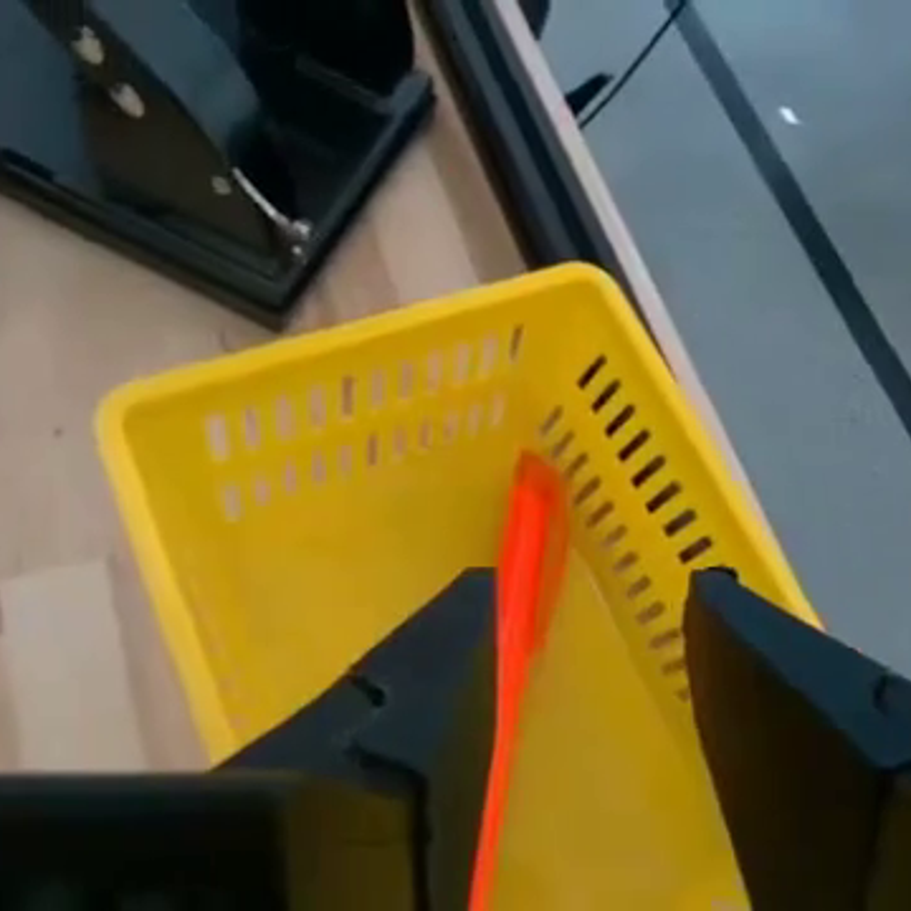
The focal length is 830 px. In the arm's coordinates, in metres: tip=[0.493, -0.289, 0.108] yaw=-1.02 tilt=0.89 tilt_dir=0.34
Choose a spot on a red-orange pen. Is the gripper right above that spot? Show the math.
Red-orange pen: at (517, 631)
Where the gripper would land: (464, 739)
Gap right in the picture ~ 0.010 m
Gap up in the picture ~ 0.023 m
Picture right, in the arm's axes = (cos(yaw), sin(yaw)) = (cos(-1.02), sin(-1.02)) = (0.523, -0.852)
Picture up, in the arm's axes = (-sin(yaw), cos(yaw)) = (0.852, 0.523)
Move = gap right * picture right + gap up * picture up = 0.010 * (0.523, -0.852) + 0.023 * (0.852, 0.523) = (0.025, 0.004) m
Target = tip + move = (0.493, -0.289) + (0.025, 0.004) = (0.518, -0.285) m
Distance to move = sqrt(0.025**2 + 0.004**2) = 0.025 m
Lined up (within 0.02 m)? 0.025 >= 0.02, so no
